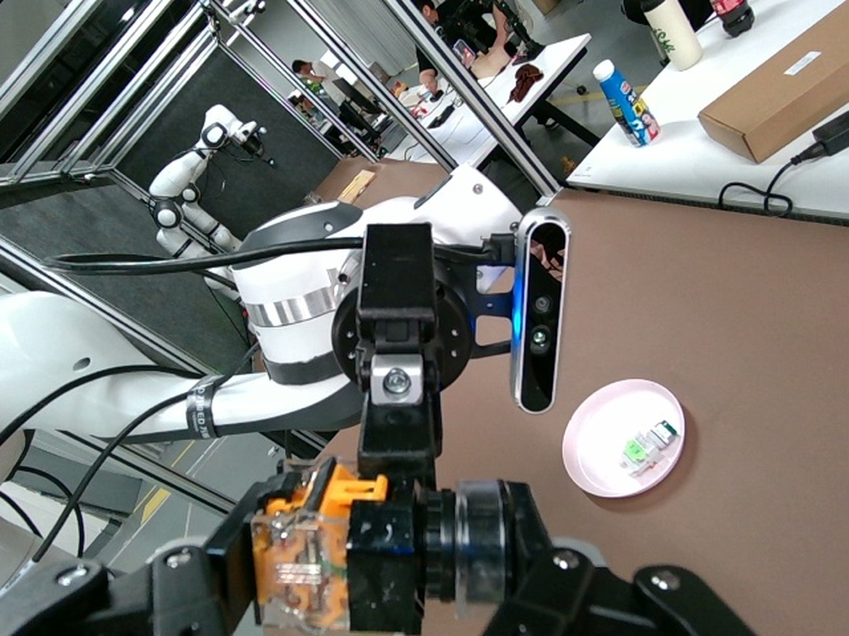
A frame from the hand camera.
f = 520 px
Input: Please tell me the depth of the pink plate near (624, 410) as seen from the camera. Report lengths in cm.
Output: Approx. 74.9 centimetres.
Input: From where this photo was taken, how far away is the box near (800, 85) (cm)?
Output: Approx. 81.9 centimetres.
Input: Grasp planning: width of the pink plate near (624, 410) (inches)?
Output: Approx. 6.7 inches.
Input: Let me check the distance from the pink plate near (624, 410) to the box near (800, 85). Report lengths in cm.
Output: Approx. 60.2 centimetres.
